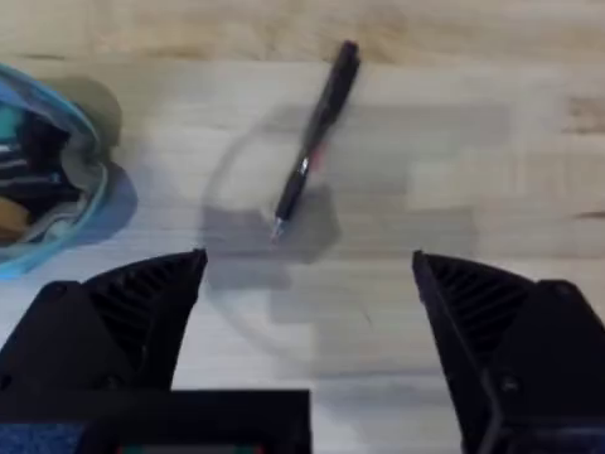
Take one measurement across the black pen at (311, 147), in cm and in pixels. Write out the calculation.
True span ≈ 14.2 cm
Opposite edges: (273, 239), (356, 44)
Apparent span = √((356 − 273)² + (239 − 44)²) = 212 px
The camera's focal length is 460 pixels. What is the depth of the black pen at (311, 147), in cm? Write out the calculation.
Depth = focal length × true span / apparent span = 460 × 14.2 / 212 = 30.8 cm
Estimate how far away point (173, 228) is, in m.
0.319
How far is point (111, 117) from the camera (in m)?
0.309
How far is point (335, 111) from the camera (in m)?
0.311
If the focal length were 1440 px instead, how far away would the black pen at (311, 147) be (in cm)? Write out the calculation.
Depth = focal length × true span / apparent span = 1440 × 14.2 / 212 = 96.5 cm
